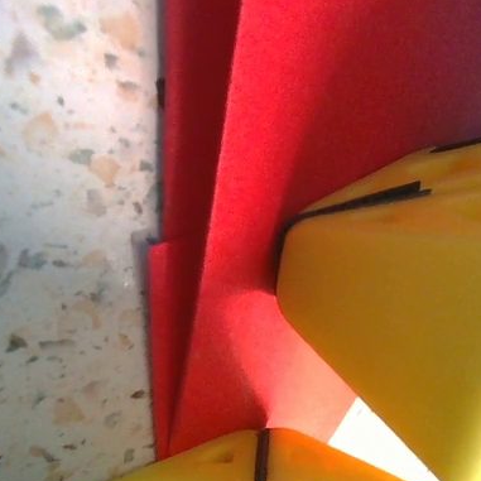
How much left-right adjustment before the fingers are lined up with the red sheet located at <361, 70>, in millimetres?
right by 15mm

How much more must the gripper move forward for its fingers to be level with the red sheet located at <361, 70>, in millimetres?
approximately 15mm

